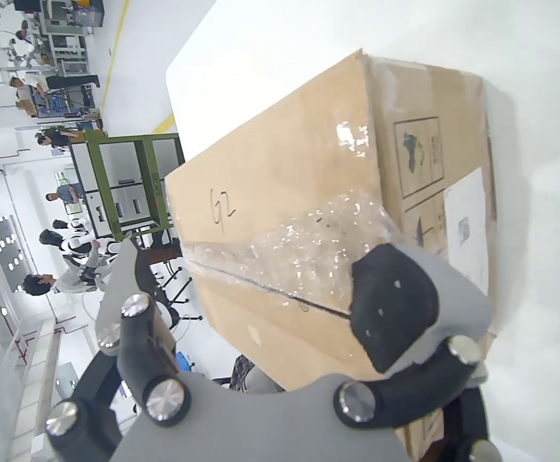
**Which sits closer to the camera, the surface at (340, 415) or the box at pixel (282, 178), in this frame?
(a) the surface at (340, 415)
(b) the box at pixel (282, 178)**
(a) the surface at (340, 415)

